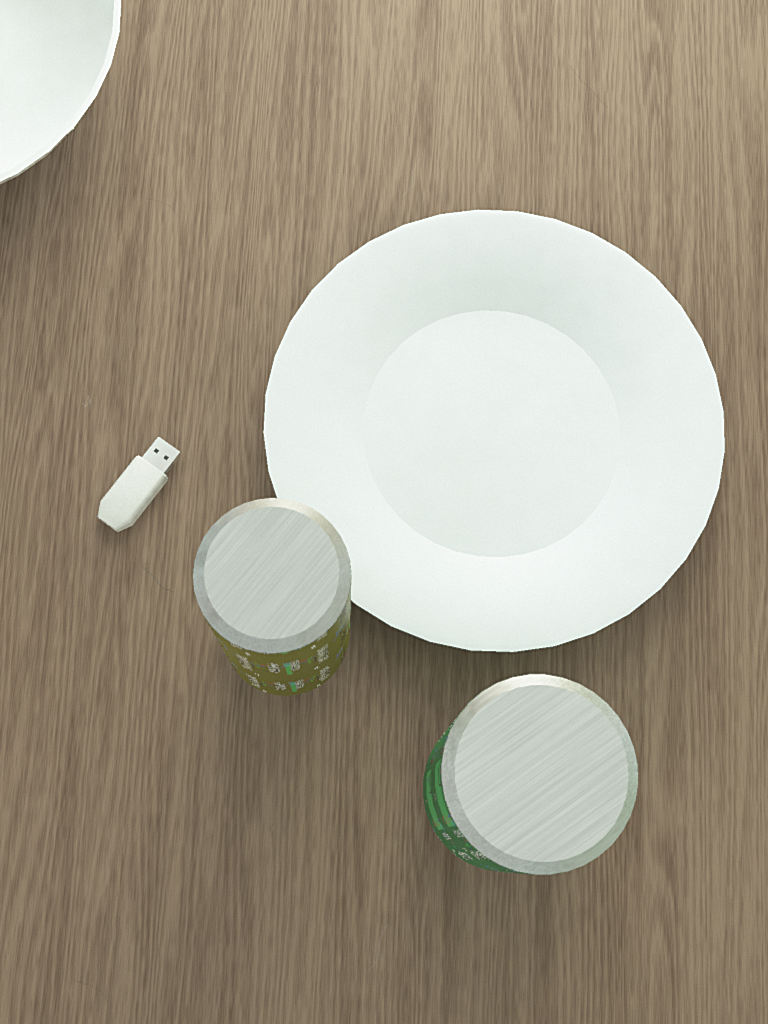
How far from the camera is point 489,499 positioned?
61.3 centimetres

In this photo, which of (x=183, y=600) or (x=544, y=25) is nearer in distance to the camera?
(x=183, y=600)

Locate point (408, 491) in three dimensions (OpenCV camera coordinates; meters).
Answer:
(0.011, -0.009, 0.613)

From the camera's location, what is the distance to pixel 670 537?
60.0 cm

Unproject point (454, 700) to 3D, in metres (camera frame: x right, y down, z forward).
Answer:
(0.030, 0.079, 0.596)

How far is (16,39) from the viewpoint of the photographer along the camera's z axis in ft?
2.163

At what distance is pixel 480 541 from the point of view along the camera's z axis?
1.996ft

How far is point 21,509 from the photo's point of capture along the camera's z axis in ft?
2.001

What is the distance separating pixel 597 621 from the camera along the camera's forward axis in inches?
23.16

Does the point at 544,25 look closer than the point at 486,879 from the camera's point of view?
No

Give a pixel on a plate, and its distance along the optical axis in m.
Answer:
(497, 428), 0.621 m

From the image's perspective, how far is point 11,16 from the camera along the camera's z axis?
66.2cm

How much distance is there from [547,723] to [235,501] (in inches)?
7.84

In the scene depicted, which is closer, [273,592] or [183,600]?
[273,592]

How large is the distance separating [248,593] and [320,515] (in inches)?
1.43

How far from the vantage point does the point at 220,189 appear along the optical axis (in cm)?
64.8

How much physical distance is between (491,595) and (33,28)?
0.341 m

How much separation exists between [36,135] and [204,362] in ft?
0.421
